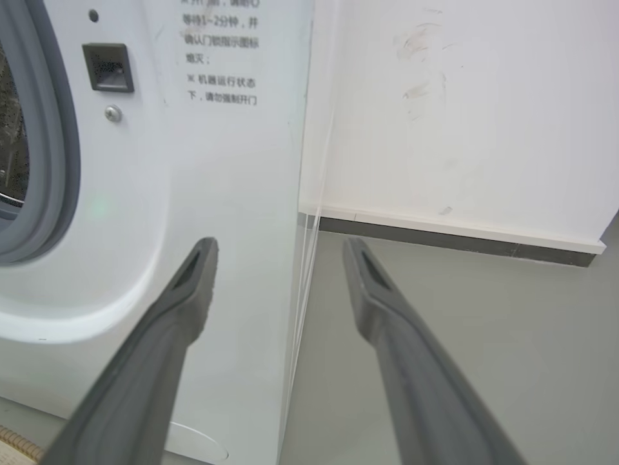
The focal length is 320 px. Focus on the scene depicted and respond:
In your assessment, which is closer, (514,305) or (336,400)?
(336,400)

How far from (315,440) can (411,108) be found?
2.119 ft

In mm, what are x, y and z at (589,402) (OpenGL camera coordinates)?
(463, -280, -550)

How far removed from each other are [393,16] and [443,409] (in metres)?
0.72

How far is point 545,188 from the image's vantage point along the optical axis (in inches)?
29.45

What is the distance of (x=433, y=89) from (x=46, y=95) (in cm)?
68.7

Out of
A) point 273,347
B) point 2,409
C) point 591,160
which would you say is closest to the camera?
point 273,347

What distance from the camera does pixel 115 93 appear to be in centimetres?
15.1

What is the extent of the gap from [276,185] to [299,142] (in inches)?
0.89

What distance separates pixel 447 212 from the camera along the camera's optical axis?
2.656 ft

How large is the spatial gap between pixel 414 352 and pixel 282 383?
0.20m

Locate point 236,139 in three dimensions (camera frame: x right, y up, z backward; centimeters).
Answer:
(-3.2, 4.1, -13.7)

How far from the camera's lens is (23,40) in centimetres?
13.8

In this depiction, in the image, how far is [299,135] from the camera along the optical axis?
0.443 feet

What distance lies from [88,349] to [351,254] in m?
0.28

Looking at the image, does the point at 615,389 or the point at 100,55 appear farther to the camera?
the point at 615,389

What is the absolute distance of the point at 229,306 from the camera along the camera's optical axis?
7.98 inches

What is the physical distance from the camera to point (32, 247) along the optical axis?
224mm

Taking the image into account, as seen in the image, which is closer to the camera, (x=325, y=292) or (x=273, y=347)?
(x=273, y=347)

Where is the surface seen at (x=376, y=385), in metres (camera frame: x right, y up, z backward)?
(0.109, -0.253, -0.539)

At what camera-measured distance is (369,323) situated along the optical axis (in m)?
0.09

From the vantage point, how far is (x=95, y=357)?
27.1cm

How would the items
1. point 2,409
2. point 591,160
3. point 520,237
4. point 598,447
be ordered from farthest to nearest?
point 520,237
point 591,160
point 598,447
point 2,409
